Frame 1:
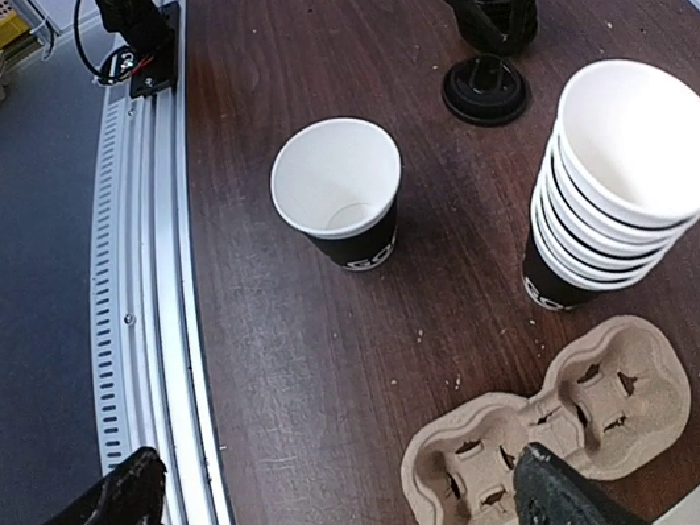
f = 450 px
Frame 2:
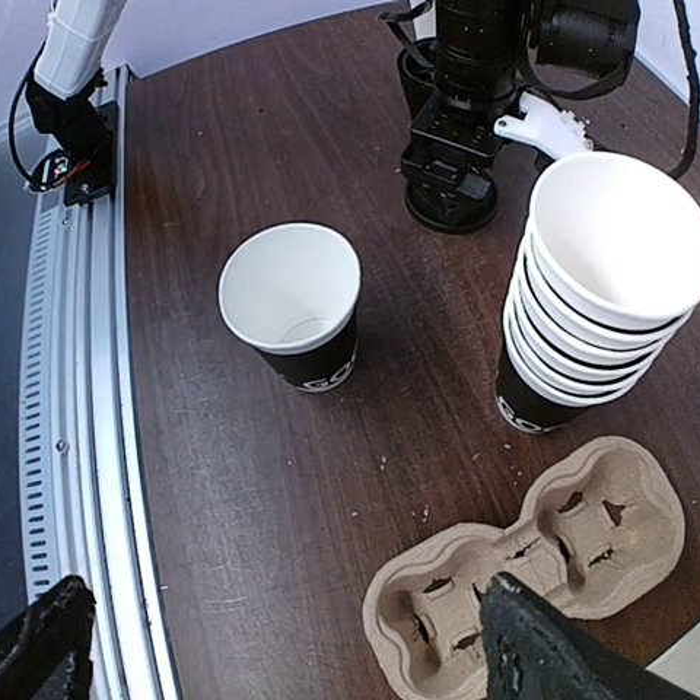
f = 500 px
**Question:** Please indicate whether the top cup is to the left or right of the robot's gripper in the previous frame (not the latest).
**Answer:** right

